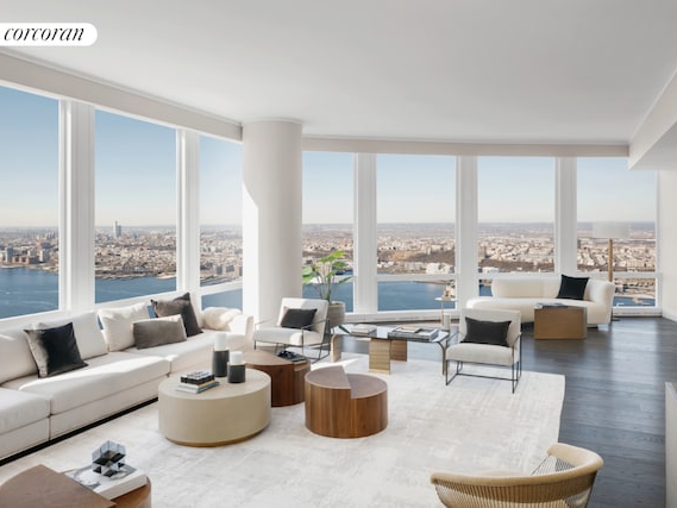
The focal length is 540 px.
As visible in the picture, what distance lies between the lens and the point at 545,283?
9581mm

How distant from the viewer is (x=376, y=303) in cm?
977

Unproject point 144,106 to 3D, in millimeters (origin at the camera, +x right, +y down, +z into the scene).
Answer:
(-2293, -1746, 6470)

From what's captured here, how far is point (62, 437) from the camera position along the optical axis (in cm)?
435

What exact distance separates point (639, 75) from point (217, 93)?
4629 millimetres

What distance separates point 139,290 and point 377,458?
4.11 meters

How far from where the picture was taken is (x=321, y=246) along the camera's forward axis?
9710 mm

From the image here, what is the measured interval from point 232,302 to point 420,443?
4.77 meters

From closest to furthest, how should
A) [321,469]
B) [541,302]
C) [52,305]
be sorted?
[321,469] < [52,305] < [541,302]

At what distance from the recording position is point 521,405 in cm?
513

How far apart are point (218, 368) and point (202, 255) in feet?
10.9

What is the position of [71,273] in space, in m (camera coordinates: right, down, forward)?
(-2.83, 0.20, 5.83)

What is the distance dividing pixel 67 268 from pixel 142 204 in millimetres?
1384

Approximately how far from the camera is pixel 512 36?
4505 mm

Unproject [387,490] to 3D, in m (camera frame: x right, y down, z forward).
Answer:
(0.31, 1.52, 3.47)

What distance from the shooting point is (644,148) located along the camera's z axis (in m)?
7.73

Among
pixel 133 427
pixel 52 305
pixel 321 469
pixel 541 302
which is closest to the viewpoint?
pixel 321 469

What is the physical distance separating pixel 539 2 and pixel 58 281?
523cm

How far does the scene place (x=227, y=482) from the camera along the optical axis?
359 centimetres

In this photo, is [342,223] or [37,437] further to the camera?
[342,223]

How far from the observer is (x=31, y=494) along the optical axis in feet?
8.93

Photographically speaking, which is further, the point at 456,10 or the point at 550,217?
the point at 550,217
